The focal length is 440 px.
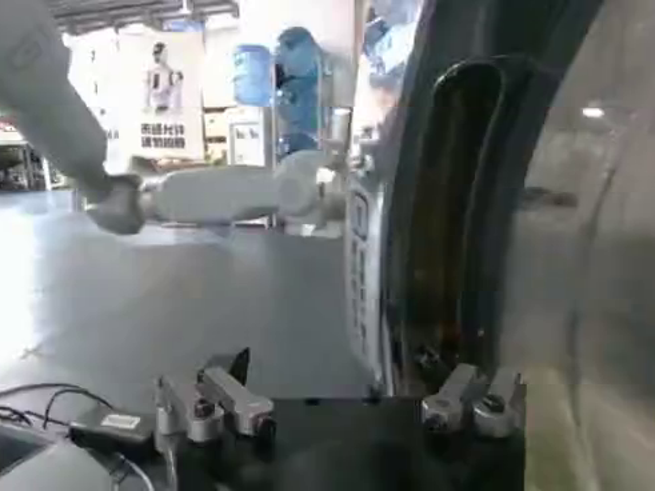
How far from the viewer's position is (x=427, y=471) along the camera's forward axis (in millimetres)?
123

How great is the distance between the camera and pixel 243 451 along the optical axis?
127mm

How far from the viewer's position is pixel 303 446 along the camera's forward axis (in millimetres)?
131

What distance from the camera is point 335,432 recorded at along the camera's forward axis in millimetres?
137

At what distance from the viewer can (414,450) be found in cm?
13.0

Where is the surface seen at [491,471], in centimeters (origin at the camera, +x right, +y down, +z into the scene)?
(4.7, 6.5, 12.6)

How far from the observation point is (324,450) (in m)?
0.129

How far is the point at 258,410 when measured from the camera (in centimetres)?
13.3

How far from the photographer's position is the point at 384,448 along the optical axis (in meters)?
0.130

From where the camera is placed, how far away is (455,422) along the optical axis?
0.138 m

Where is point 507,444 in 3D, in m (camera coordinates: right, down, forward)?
(0.054, 0.060, 0.132)
